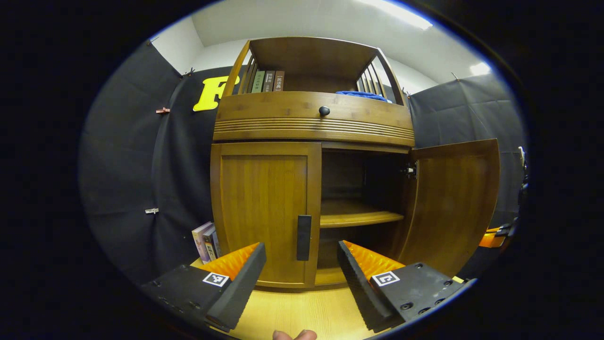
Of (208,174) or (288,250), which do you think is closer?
(288,250)

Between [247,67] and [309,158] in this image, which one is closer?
[309,158]

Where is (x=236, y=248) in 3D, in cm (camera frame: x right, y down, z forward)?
(-18.0, 24.3, 34.8)

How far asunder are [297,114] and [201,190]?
0.730 m

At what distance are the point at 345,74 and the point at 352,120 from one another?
591 millimetres

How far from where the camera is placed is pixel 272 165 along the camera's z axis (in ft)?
1.136

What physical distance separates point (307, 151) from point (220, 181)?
0.755 feet

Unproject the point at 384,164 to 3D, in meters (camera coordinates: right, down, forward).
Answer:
(0.309, -0.034, 0.493)

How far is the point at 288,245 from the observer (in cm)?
35.4

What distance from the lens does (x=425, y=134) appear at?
31.83 inches

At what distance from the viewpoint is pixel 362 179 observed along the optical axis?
0.714m

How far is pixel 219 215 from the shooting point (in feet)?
1.114

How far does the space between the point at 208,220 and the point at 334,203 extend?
724 millimetres

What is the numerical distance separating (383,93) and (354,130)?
337mm

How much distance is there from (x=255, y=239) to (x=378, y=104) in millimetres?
531

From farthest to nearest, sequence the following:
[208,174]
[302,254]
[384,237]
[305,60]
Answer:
1. [208,174]
2. [305,60]
3. [384,237]
4. [302,254]

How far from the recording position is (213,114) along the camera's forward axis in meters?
0.731

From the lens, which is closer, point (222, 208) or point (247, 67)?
point (222, 208)

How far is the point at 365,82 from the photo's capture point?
2.038ft

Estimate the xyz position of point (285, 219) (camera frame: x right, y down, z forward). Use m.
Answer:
(-0.037, 0.132, 0.352)

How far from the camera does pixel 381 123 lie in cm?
33.7

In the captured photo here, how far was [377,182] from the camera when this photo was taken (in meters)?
0.554

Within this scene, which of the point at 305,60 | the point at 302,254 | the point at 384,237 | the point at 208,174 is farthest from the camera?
the point at 208,174
